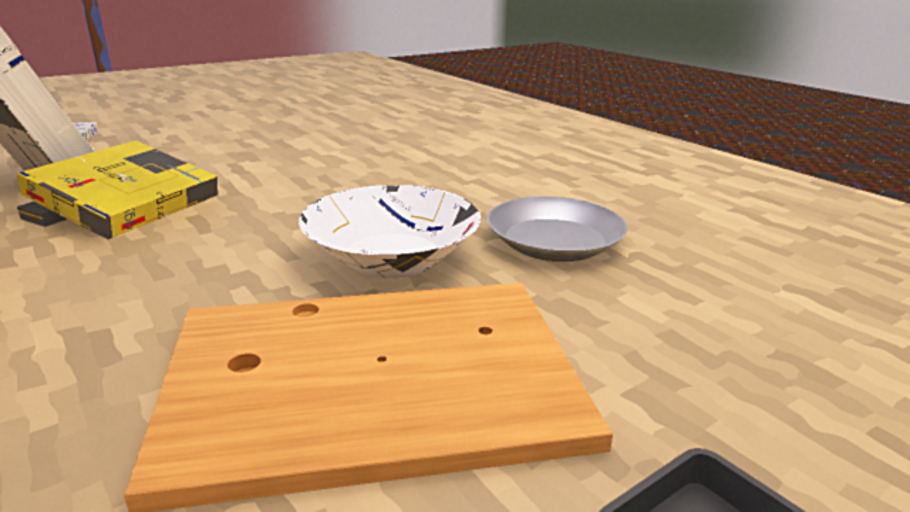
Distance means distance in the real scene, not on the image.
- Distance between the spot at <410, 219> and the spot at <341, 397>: 21.1 centimetres
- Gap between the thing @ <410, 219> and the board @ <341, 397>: 2.0 centimetres
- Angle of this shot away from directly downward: 64°
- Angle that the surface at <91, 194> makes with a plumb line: 80°
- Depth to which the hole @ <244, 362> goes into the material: 0.9 centimetres
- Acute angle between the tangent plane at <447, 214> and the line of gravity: 43°
